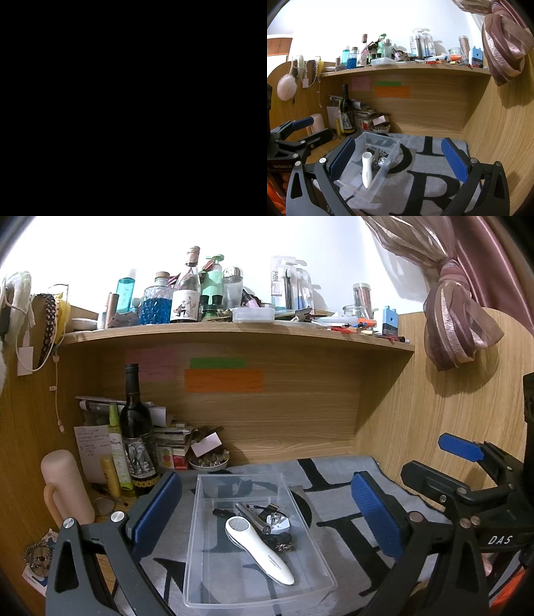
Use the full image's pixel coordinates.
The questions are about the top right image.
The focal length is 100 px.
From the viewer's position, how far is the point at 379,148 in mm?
408

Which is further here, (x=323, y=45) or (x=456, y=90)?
(x=323, y=45)

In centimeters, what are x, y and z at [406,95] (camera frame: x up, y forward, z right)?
(7.7, 54.5, 4.7)

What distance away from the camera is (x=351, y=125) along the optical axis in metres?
0.476

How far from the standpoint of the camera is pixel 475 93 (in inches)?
13.92

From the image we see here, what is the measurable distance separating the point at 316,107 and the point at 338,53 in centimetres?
47.3

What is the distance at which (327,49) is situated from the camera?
25.50 inches

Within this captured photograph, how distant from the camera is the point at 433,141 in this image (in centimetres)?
47.6

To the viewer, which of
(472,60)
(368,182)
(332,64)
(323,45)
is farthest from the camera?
(323,45)

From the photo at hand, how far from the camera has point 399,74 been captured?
523 mm

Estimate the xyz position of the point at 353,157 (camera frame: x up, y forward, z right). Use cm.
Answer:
(-18.8, 35.3, -17.5)

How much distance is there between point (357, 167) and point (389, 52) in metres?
0.491

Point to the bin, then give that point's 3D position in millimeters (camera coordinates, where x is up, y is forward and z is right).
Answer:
(390, 159), at (-164, 314, -23)

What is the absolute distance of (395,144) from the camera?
0.356m

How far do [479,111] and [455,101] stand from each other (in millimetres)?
171

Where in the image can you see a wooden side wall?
(500, 132)

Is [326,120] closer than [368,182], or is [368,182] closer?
[368,182]

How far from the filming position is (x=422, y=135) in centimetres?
57.0

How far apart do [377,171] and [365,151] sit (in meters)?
0.142
